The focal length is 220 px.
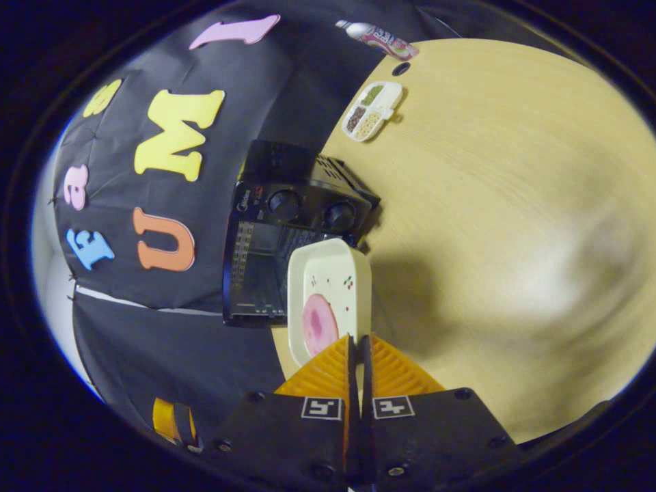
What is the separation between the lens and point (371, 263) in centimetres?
31.8

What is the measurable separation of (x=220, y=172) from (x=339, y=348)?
743mm

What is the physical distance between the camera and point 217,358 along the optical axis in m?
0.761

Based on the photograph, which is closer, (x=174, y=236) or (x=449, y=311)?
(x=449, y=311)

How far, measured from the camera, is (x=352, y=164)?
403 millimetres

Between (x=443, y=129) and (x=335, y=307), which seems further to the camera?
(x=443, y=129)

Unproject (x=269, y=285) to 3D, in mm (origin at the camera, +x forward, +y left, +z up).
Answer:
(496, 139, -103)

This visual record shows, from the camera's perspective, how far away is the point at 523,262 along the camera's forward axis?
0.129 metres

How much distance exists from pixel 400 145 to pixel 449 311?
270 millimetres

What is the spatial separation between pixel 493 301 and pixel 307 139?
69.2cm

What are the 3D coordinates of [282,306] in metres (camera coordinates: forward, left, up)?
(0.457, 0.102, -0.149)

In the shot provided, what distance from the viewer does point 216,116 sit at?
507 mm

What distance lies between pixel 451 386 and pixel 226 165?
0.828 metres

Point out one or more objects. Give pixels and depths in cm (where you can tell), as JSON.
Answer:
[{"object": "round pink food", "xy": [319, 324]}, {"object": "compartment box", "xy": [372, 111], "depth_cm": 33.6}, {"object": "oven", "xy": [292, 225], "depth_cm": 28.3}, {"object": "cream tray", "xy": [333, 266]}]

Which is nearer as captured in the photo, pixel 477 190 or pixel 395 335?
pixel 477 190

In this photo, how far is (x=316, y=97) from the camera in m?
0.521

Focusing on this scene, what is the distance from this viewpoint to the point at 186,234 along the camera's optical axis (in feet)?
2.625

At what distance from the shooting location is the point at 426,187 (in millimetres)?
240
